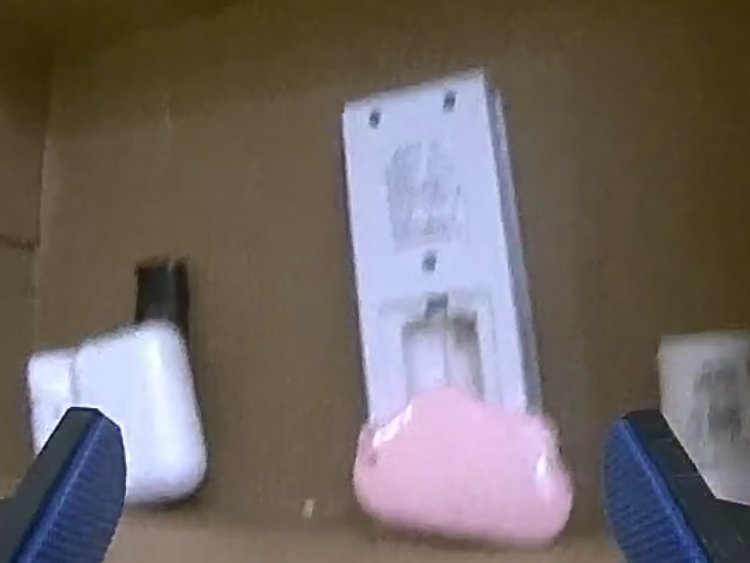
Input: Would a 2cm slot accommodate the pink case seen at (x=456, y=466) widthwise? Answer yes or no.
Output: No.
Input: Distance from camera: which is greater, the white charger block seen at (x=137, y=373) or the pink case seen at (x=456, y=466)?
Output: The white charger block.
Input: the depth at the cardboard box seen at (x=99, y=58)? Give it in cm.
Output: 32.5cm.
